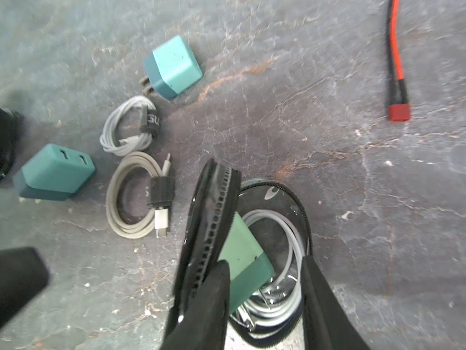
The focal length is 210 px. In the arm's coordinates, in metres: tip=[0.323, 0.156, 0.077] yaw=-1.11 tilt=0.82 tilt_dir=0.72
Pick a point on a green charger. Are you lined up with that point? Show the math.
Green charger: at (243, 244)
Where the gripper would land if lowered straight down: (287, 259)
Gap right in the picture ≈ -0.022 m
Gap up in the picture ≈ 0.011 m
Picture right, in the arm's axes = (cos(yaw), sin(yaw)) = (cos(-1.11), sin(-1.11)) = (0.445, -0.896)
Picture up, in the arm's axes = (-sin(yaw), cos(yaw)) = (0.896, 0.445)
Move = gap right × picture right + gap up × picture up = -0.022 × (0.445, -0.896) + 0.011 × (0.896, 0.445) = (0.000, 0.025) m
Target = tip + move = (0.323, 0.156) + (0.000, 0.025) = (0.323, 0.181) m
Distance to move = √(0.000² + 0.025²) = 0.025 m
Lined up (within 0.02 m)? 0.025 ≥ 0.02, so no
